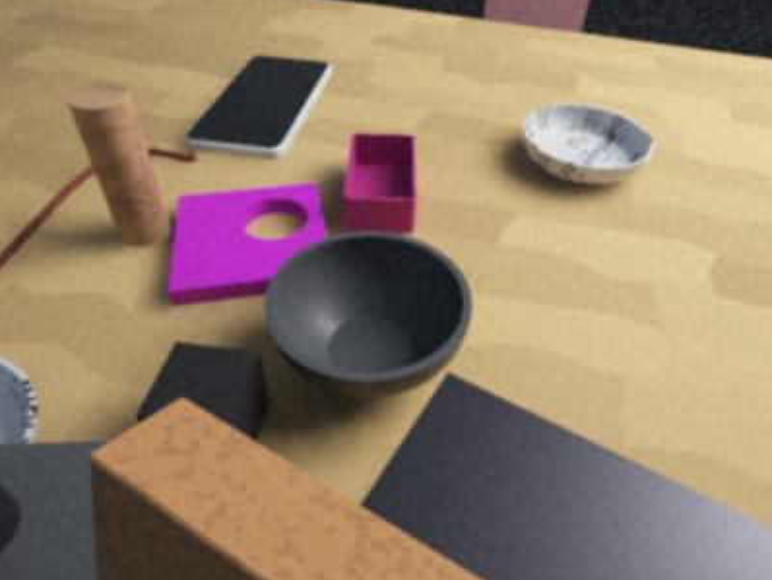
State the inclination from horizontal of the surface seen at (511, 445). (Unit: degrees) 0
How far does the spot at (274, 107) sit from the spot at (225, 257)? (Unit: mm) 166
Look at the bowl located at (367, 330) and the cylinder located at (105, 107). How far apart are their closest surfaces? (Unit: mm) 97
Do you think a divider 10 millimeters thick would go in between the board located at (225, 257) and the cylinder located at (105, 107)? No.
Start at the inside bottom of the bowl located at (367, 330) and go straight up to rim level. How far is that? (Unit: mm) 33
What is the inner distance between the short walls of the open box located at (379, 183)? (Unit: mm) 68
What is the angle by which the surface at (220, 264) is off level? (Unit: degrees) 0
